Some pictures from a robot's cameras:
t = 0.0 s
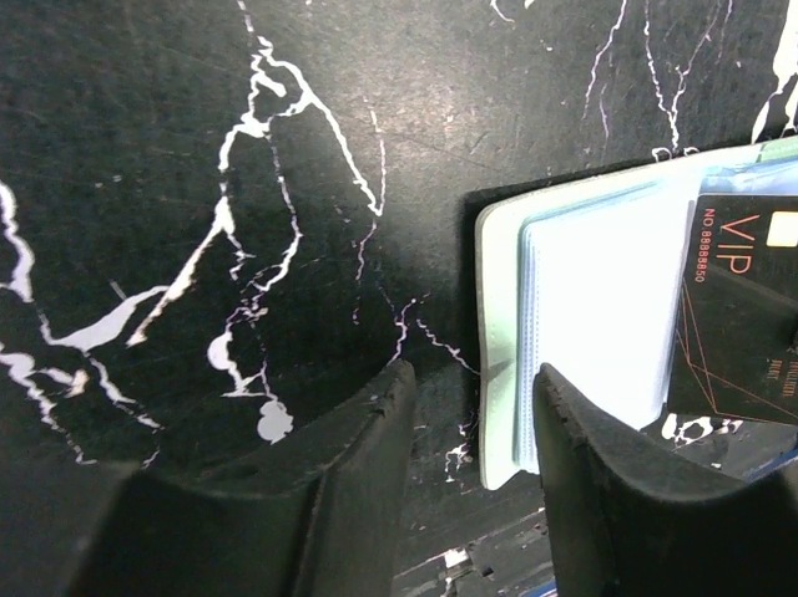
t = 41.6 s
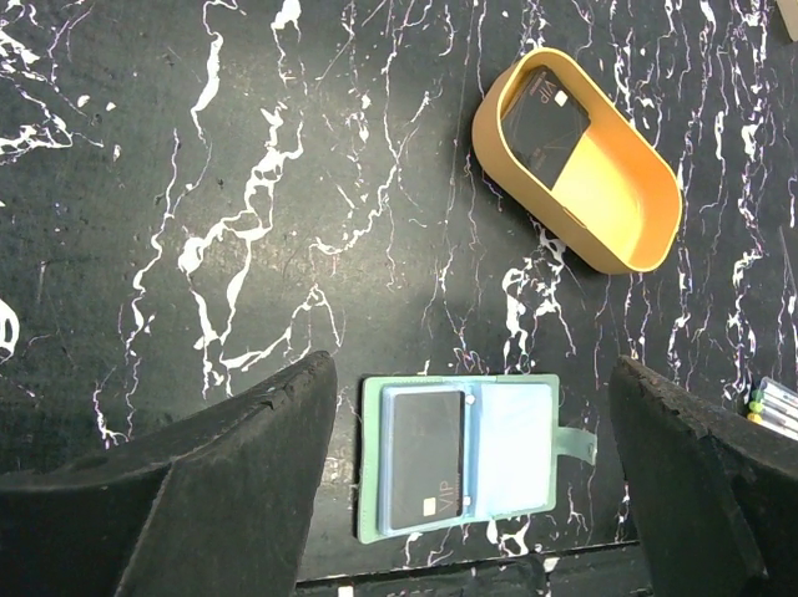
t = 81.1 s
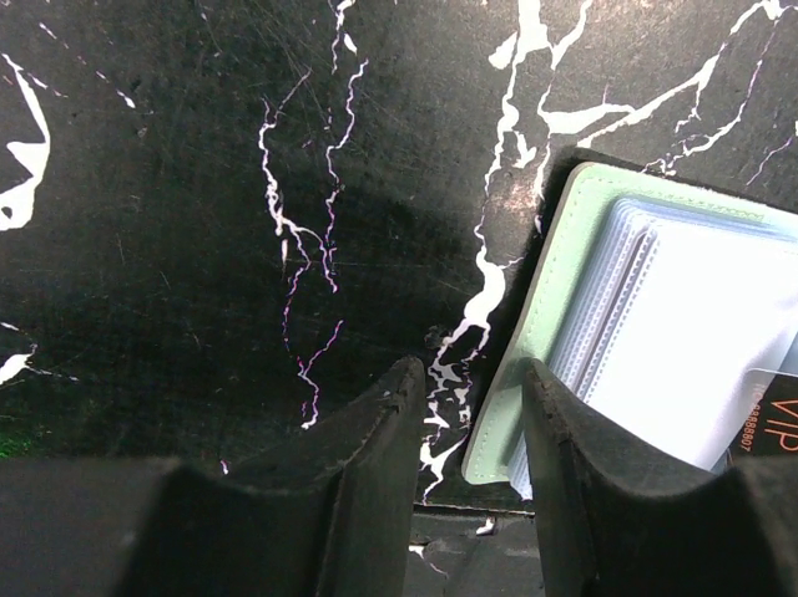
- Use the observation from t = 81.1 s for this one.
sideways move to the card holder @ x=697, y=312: 5.8 cm right.
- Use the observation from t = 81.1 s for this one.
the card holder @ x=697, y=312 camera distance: 13.8 cm.
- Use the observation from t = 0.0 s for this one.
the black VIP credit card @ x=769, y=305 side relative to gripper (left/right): Right.
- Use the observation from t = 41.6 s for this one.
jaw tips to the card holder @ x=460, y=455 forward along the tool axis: 7.4 cm.
